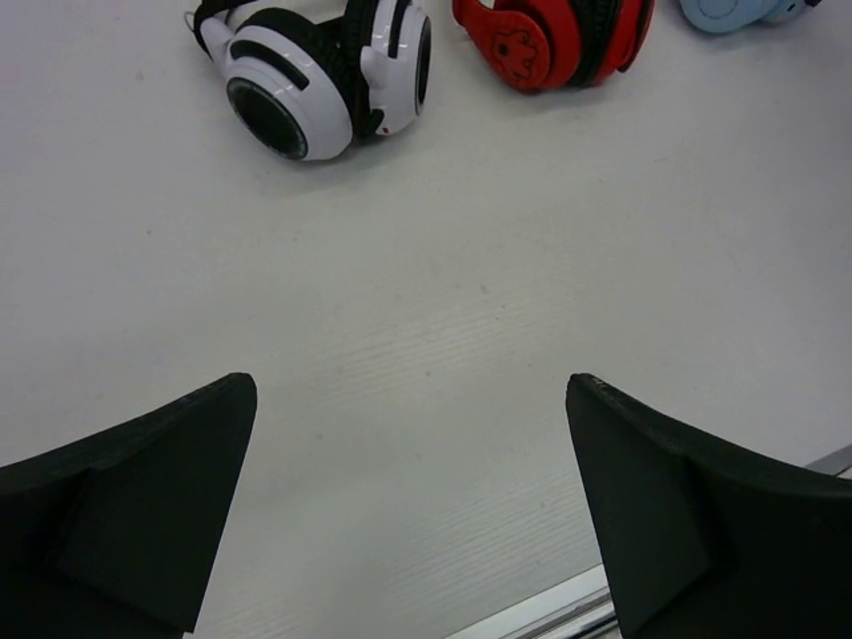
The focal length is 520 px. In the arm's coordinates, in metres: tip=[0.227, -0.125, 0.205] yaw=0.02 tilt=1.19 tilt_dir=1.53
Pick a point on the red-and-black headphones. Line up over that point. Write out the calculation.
Red-and-black headphones: at (539, 43)
Going straight down, the gripper lands at: (375, 442)
Offset right in the image ≈ 0.108 m
Offset up in the image ≈ 0.282 m
Image right, in the arm's axes = (cos(yaw), sin(yaw)) = (cos(0.02), sin(0.02)) = (1.000, 0.020)
Image up, in the arm's axes = (-sin(yaw), cos(yaw)) = (-0.020, 1.000)
Move = offset right × image right + offset up × image up = 0.108 × (1.000, 0.020) + 0.282 × (-0.020, 1.000) = (0.102, 0.284) m
Target = tip + move = (0.227, -0.125) + (0.102, 0.284) = (0.329, 0.159) m
Distance to move = √(0.102² + 0.284²) = 0.302 m
Lined up already (within 0.02 m)? 0.302 ≥ 0.02, so no
